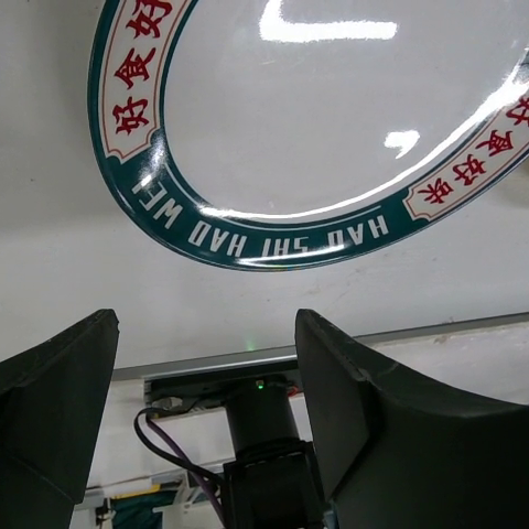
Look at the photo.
Q1. What is the distance between the camera and the white plate at (338,110)? A rough figure will do.
A1. The distance between the lens and the white plate at (338,110) is 170 mm.

Q2. Is the white plate at (338,110) left or right of the gripper, and by how much? A rough figure will do.
A2. I need to move sideways to line up with the white plate at (338,110), and the move is 53 mm to the right.

